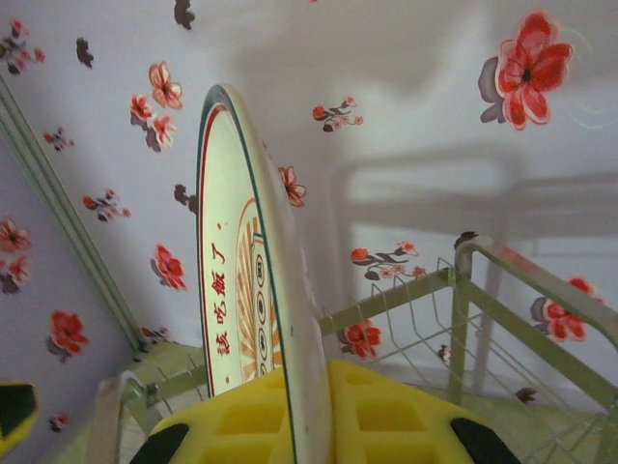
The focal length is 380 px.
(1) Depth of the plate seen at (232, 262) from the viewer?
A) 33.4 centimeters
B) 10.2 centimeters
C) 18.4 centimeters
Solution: C) 18.4 centimeters
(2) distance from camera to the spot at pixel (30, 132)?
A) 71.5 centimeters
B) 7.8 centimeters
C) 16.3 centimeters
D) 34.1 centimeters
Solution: A) 71.5 centimeters
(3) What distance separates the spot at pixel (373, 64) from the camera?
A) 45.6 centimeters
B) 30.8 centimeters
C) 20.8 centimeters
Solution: A) 45.6 centimeters
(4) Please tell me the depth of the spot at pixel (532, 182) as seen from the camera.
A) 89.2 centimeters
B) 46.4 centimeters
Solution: B) 46.4 centimeters
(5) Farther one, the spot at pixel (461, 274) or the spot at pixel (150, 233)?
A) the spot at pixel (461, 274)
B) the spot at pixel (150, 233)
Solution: B) the spot at pixel (150, 233)
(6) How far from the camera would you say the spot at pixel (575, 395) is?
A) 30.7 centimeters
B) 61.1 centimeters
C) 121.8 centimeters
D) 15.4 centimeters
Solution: B) 61.1 centimeters
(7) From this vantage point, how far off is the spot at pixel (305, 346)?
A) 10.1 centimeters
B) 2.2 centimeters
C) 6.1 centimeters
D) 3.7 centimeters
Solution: C) 6.1 centimeters
